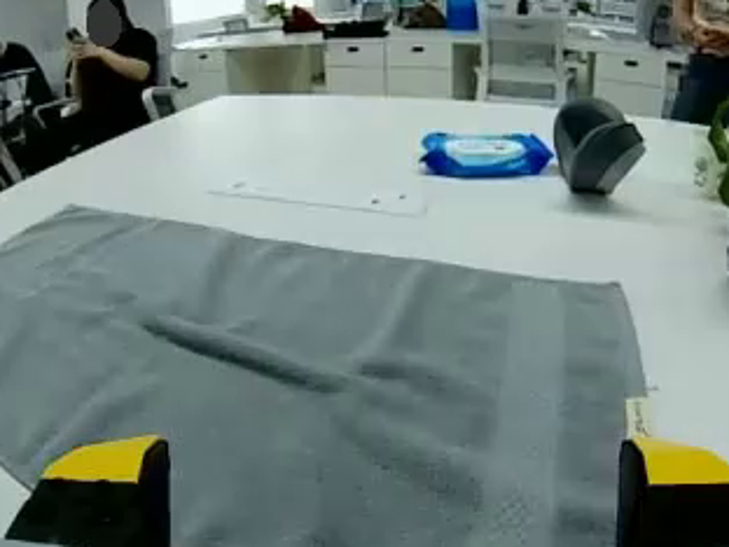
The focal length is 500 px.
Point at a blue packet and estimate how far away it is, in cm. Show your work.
Position in the image: (459, 157)
Edge pixels: (426, 153), (552, 157)
Size in pixels = √((552 − 426)² + (157 − 153)²) = 126 px
True size ≈ 17.4 cm
Distance from the camera = focal length × true size ÷ size in pixels = 500 × 17.4 ÷ 126 = 69.0 cm
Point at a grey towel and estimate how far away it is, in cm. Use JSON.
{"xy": [391, 428], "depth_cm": 27.4}
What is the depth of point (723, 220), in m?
0.50
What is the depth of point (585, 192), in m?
0.58
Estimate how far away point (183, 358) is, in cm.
33.2
